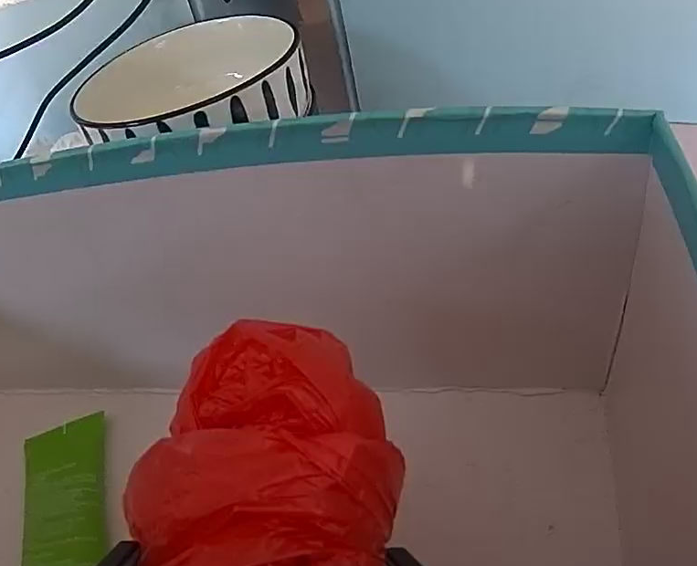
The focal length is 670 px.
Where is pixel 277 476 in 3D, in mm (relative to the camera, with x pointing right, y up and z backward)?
(-12, -34, -117)

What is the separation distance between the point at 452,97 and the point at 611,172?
0.673 feet

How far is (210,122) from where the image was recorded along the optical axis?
0.265 m

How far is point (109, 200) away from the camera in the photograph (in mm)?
192

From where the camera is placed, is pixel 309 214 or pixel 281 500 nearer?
pixel 281 500

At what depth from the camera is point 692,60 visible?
0.328 metres

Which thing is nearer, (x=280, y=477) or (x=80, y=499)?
(x=280, y=477)

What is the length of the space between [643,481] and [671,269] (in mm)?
64

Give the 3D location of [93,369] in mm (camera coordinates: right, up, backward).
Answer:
(-101, -33, -255)

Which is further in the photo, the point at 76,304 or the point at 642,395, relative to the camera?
the point at 76,304

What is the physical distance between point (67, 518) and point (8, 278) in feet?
0.291

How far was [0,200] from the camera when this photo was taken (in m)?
0.193

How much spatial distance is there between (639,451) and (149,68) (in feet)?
0.942

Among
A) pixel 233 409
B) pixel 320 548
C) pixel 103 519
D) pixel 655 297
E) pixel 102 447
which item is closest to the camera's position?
pixel 320 548

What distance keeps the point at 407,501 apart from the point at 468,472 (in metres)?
0.023

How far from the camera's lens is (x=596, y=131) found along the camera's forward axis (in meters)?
0.164

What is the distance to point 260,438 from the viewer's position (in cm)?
12.3

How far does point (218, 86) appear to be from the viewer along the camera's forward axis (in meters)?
0.336

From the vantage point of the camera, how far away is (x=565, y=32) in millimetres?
327

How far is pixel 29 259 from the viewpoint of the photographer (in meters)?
0.212

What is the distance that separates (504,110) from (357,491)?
0.100m

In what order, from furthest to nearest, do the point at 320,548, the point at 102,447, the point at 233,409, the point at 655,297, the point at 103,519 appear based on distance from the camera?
the point at 102,447
the point at 103,519
the point at 655,297
the point at 233,409
the point at 320,548

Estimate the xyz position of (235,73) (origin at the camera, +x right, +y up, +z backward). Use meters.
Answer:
(-0.054, 0.108, -0.331)
